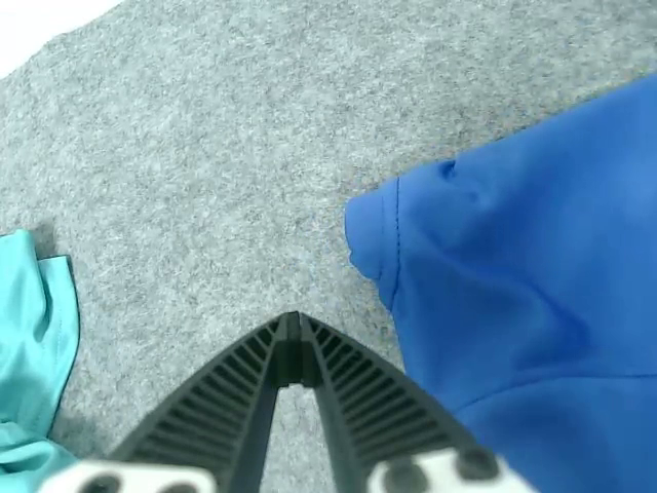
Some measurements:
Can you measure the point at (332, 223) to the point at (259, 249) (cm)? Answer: 4.2 centimetres
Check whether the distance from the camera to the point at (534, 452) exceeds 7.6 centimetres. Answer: yes
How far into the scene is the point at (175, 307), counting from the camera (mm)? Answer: 256 millimetres
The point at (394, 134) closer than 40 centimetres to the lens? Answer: yes
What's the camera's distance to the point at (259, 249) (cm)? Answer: 25.2 centimetres
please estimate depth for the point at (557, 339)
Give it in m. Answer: 0.181 metres
